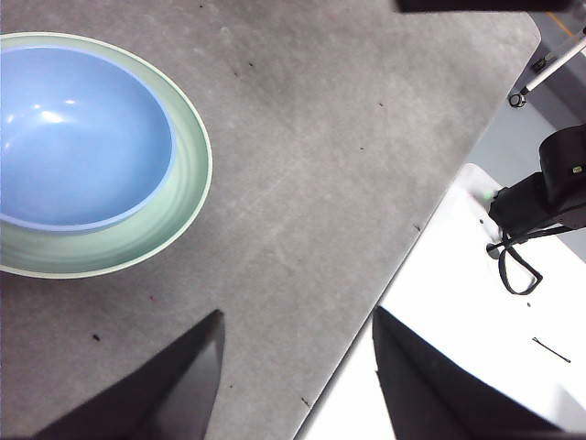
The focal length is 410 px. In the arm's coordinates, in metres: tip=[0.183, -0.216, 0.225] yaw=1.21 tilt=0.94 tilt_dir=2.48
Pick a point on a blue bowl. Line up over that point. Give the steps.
Blue bowl: pixel (88, 151)
Spot straight below the gripper: (192, 402)
Error right in the picture ≈ -0.101 m
Error up in the picture ≈ 0.162 m
Picture right, in the arm's axes = (cos(yaw), sin(yaw)) = (cos(1.21), sin(1.21)) = (0.353, 0.936)
Picture up, in the arm's axes = (-sin(yaw), cos(yaw)) = (-0.936, 0.353)
Move = error right × picture right + error up × picture up = -0.101 × (0.353, 0.936) + 0.162 × (-0.936, 0.353) = (-0.187, -0.037) m
Goal = tip + move = (0.183, -0.216) + (-0.187, -0.037) = (-0.004, -0.253) m
Length of the move = √((-0.187)² + (-0.037)²) = 0.191 m
Already lined up (within 0.02 m)? 0.191 ≥ 0.02, so no
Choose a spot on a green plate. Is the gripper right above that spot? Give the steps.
Green plate: pixel (29, 252)
Spot straight below the gripper: (192, 402)
Error right in the picture ≈ -0.112 m
Error up in the picture ≈ 0.074 m
Picture right, in the arm's axes = (cos(yaw), sin(yaw)) = (cos(1.21), sin(1.21)) = (0.353, 0.936)
Picture up, in the arm's axes = (-sin(yaw), cos(yaw)) = (-0.936, 0.353)
Move = error right × picture right + error up × picture up = -0.112 × (0.353, 0.936) + 0.074 × (-0.936, 0.353) = (-0.109, -0.079) m
Goal = tip + move = (0.183, -0.216) + (-0.109, -0.079) = (0.074, -0.295) m
Length of the move = √((-0.109)² + (-0.079)²) = 0.135 m
Lined up (within 0.02 m)? 0.135 ≥ 0.02, so no
